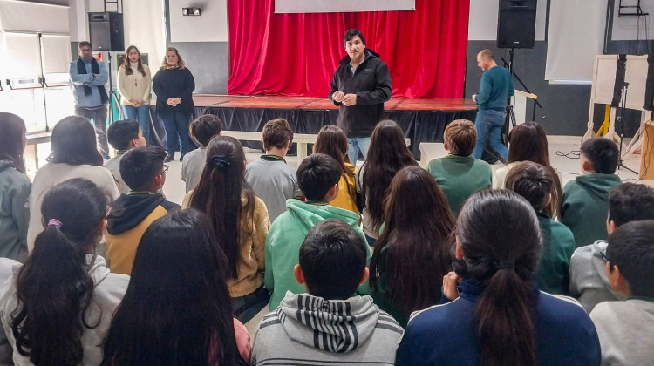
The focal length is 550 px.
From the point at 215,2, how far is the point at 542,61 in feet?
16.2

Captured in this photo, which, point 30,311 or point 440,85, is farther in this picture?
point 440,85

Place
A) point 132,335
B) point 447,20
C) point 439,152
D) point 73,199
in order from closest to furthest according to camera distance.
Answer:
point 132,335 < point 73,199 < point 439,152 < point 447,20

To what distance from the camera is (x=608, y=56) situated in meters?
6.59

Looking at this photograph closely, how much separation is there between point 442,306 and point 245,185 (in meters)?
1.14

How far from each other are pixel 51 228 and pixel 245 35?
7.76 meters

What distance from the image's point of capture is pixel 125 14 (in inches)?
348

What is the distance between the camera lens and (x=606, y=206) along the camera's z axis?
210 cm

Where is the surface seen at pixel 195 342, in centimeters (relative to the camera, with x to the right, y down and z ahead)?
(-26, 31, 108)

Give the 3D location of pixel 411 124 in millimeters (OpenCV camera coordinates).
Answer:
(958, -670, 6250)

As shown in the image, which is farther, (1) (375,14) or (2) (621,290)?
(1) (375,14)

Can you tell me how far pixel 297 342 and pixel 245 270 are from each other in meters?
0.95

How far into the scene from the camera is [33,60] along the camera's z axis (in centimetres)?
802

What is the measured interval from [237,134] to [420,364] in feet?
18.6

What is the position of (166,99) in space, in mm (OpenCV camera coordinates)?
(-1769, -921, 6070)

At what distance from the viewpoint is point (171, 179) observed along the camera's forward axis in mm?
5617

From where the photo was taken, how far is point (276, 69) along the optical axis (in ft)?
28.2

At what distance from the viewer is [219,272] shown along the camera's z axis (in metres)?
1.16

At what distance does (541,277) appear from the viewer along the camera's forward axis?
1646 mm

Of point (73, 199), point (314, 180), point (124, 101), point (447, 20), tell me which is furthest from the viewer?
point (447, 20)

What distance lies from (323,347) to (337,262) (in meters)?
0.17

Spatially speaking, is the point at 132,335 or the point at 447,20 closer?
the point at 132,335

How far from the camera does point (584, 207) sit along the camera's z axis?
2115 mm
